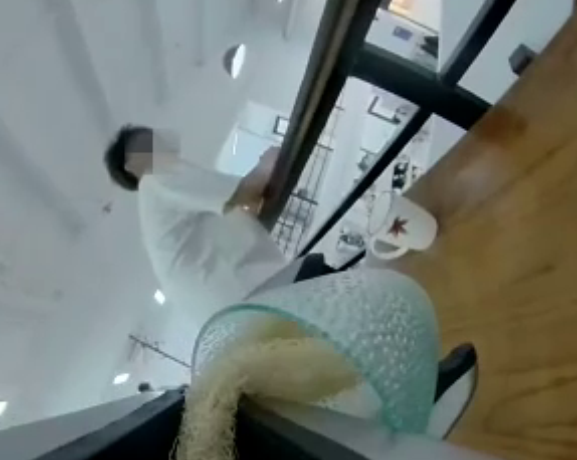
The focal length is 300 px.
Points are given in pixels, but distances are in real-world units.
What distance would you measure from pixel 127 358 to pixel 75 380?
3.018ft

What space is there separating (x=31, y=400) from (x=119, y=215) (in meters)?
2.984

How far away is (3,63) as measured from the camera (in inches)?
68.48

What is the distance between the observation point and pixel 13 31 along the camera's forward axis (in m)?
1.699

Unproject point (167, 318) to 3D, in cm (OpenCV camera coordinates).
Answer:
(-155.2, 117.8, 366.5)

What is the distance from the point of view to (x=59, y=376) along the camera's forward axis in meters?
3.192

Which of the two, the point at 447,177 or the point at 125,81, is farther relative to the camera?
the point at 125,81

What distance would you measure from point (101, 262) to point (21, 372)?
199.0 centimetres

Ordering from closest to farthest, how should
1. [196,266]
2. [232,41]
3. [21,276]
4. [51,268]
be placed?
[196,266] < [21,276] < [51,268] < [232,41]

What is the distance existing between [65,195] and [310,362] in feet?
13.256

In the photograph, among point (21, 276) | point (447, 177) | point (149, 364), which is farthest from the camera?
point (149, 364)

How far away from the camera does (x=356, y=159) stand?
4.564 meters

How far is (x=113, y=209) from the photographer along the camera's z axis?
3.549 metres

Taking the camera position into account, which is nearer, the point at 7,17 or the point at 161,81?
the point at 7,17

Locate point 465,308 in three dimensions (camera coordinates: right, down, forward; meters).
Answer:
(0.219, 0.092, 0.359)

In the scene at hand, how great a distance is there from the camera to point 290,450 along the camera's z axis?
0.070 meters

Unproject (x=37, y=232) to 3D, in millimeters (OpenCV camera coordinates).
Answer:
(-2925, 0, 2792)

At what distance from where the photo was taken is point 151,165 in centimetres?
86.5

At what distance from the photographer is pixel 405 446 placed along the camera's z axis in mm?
69

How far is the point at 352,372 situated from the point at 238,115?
5011 millimetres

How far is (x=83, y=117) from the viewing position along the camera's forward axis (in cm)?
290.8

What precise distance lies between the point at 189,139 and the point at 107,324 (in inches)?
119.63

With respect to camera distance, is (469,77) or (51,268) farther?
(51,268)
